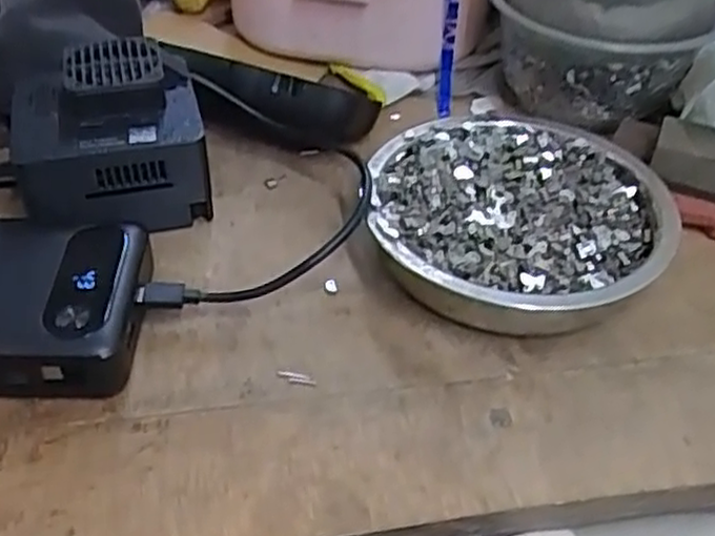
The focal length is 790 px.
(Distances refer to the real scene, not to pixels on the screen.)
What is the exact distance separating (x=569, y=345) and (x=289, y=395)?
0.352ft

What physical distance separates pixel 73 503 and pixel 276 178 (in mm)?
179

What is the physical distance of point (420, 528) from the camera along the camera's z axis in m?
0.25

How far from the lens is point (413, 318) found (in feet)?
1.01

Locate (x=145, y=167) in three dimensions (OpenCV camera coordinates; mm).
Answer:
(-86, -41, 315)

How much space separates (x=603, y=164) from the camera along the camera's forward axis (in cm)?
34.7

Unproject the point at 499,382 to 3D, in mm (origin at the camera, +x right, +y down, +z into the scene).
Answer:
(52, 42, 289)

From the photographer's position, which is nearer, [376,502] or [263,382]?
[376,502]

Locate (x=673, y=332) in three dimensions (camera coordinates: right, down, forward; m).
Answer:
(0.121, 0.025, 0.309)

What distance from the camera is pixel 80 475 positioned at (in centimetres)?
25.2

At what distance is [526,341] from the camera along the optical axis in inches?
11.82

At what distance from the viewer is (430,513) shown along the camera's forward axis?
250mm

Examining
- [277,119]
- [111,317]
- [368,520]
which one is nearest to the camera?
[368,520]

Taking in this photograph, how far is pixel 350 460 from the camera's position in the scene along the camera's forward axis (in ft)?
0.86

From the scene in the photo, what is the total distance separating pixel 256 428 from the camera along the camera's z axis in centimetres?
26.9

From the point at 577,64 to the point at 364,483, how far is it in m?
0.22

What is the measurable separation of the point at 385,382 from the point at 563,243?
0.09 metres

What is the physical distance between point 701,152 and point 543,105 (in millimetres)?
81

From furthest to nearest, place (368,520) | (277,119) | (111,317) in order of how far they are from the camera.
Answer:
1. (277,119)
2. (111,317)
3. (368,520)

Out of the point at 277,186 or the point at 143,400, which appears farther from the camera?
the point at 277,186

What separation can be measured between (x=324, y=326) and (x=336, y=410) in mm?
39

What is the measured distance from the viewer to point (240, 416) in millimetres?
272

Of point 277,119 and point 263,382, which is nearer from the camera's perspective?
point 263,382
